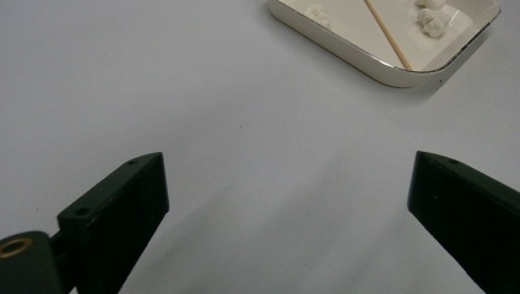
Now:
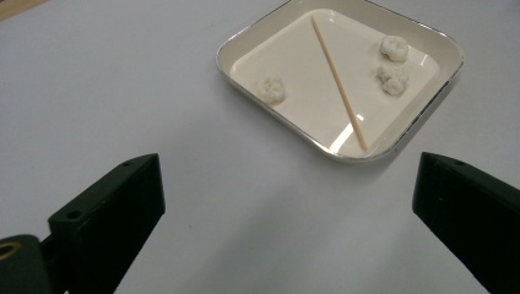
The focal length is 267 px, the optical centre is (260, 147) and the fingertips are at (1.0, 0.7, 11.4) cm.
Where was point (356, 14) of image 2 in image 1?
out of view
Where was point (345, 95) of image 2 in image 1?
[388, 32]
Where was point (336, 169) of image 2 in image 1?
[384, 89]
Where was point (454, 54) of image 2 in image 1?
[489, 6]
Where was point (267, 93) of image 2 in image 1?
[317, 18]
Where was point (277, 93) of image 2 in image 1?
[325, 22]
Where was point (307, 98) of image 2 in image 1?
[351, 32]
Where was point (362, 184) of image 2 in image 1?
[406, 107]
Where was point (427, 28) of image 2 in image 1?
out of view
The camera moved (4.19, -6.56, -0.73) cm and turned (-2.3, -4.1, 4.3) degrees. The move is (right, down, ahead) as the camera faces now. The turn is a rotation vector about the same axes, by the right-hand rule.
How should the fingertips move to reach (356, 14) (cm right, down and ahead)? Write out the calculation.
Match in image 1: out of view, so can't triangulate
Estimated depth ≈ 24.8 cm
Right of the camera ≈ 9.0 cm
Down from the camera ≈ -12.5 cm
From the fingertips = (right, down, depth) − fingertips = (9.0, -12.5, 24.8) − (1.0, 0.7, 11.4) = (8.0, -13.2, 13.4) cm
Between the fingers? no
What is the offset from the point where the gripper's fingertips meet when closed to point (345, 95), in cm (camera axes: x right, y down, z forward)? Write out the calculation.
Match in image 1: (388, 32)
Lens distortion: small
Corrected for the turn = (388, 32) rotated by (2.3, 4.1, -4.3) degrees = (405, 4)
Shift in y = 4 − 95 = -91 px
Pixels from centre = 4 − 147 = -143 px
Depth = (focal length × move down − pixels from centre × move ahead) ÷ shift = (267 × (-6.56) − (-143) × (-0.73)) ÷ (-91) = (-1751.52 − 104.39) ÷ (-91) = -1855.91 ÷ (-91) = 20.4 cm
Right of the camera = (x − centre x) × depth ÷ focal length = (345 − 260) × 20.4 ÷ 267 = 6.5 cm
Down from the camera = (y − centre y) × depth ÷ focal length = (95 − 147) × 20.4 ÷ 267 = -4.0 cm
From the fingertips = (right, down, depth) − fingertips = (6.5, -4.0, 20.4) − (1.0, 0.7, 11.4) = (5.5, -4.7, 9.0) cm
Between the fingers? no
